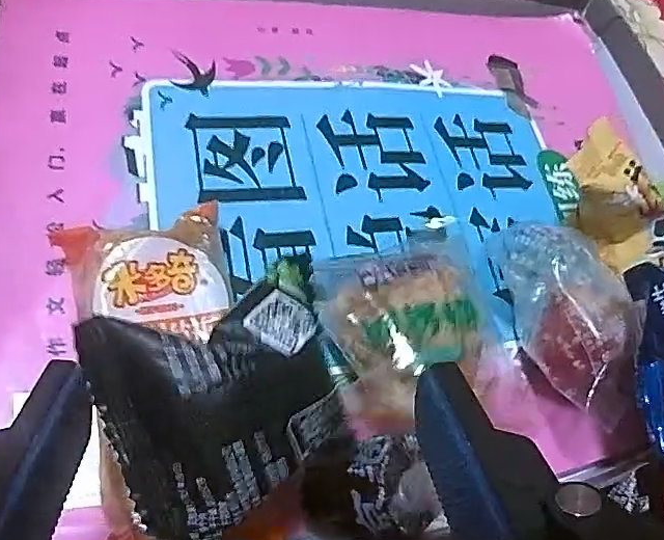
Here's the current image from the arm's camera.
The distance separating the surface at 661,276 and the surface at 654,122 is roughly 14 centimetres.
The real-world distance between the surface at 437,10 and the surface at 162,400 is approximately 24 centimetres.
The camera sees the surface at 541,265 at a depth of 20 centimetres.
The surface at 127,305 sits 16 centimetres from the camera.
